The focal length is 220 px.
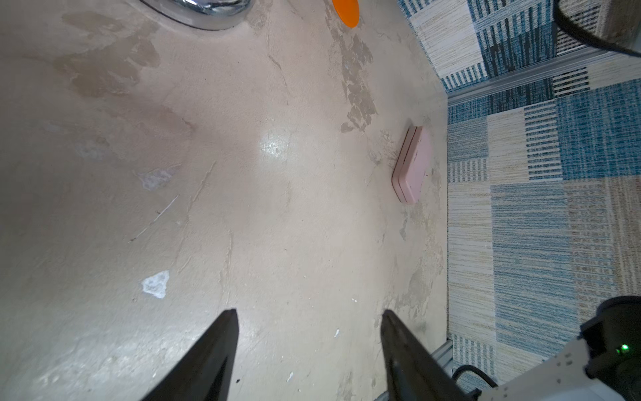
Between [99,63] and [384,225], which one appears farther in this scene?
[384,225]

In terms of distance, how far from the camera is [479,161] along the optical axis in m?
0.70

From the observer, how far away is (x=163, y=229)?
16.2cm

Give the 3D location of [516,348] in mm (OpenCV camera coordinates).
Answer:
(526, 366, 570)

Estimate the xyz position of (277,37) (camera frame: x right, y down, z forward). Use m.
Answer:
(-0.035, -0.161, 0.245)

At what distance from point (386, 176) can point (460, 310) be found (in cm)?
53.2

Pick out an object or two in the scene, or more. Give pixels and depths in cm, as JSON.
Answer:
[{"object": "flat pink case", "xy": [413, 162], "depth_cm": 42.7}]

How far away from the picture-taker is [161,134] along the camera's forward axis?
164 millimetres

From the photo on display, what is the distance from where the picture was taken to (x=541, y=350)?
538mm

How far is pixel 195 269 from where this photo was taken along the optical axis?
17.6cm

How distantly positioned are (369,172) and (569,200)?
57.0 centimetres

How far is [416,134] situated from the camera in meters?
0.47

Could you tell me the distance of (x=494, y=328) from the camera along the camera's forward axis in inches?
23.83

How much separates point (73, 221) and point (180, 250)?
6.1cm

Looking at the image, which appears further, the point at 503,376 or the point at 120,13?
the point at 503,376

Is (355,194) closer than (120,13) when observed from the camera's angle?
No

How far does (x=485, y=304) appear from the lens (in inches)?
24.64
